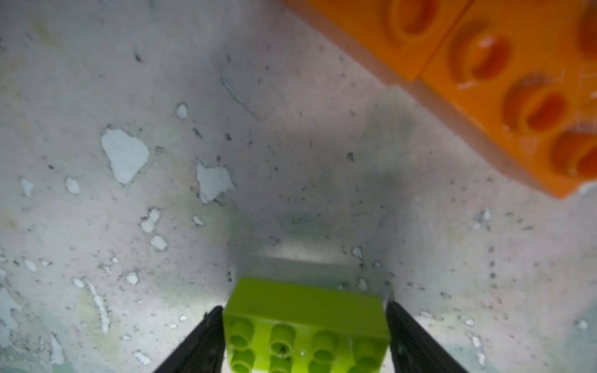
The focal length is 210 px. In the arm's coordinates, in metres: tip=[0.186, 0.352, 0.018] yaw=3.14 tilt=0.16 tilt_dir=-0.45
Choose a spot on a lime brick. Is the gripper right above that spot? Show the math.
Lime brick: pixel (307, 323)
Spot straight below the gripper: (302, 312)
Error right in the image ≈ 0.003 m
Error up in the image ≈ 0.011 m (measured parallel to the ground, though from here the point appears below the landing spot)
Image right, in the arm's axes = (cos(yaw), sin(yaw)) = (cos(3.14), sin(3.14)) = (-1.000, 0.002)
Image up, in the arm's axes = (-sin(yaw), cos(yaw)) = (-0.002, -1.000)
Move = error right × image right + error up × image up = 0.003 × (-1.000, 0.002) + 0.011 × (-0.002, -1.000) = (-0.003, -0.011) m
New position = tip + move = (0.186, 0.352) + (-0.003, -0.011) = (0.183, 0.341) m
Length of the move = √((-0.003)² + (-0.011)²) = 0.011 m
Lined up (within 0.02 m)? 0.011 < 0.02, so yes
